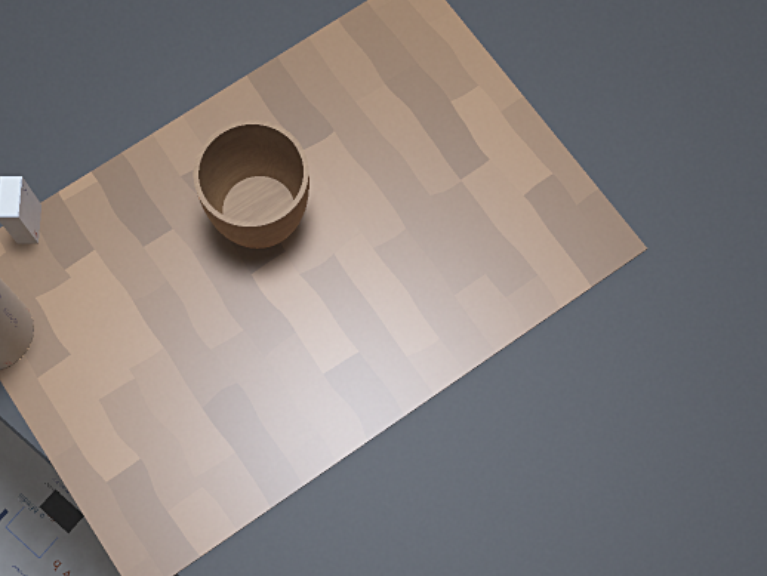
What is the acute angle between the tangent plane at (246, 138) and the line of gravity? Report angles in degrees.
2 deg
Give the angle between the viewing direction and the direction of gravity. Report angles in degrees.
17 deg
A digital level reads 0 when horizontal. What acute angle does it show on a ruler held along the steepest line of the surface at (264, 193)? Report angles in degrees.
0 deg
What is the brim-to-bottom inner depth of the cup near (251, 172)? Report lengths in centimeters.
6.4 centimeters
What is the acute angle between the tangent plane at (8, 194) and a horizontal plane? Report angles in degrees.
0 deg
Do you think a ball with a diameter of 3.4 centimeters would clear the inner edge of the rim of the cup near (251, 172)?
yes
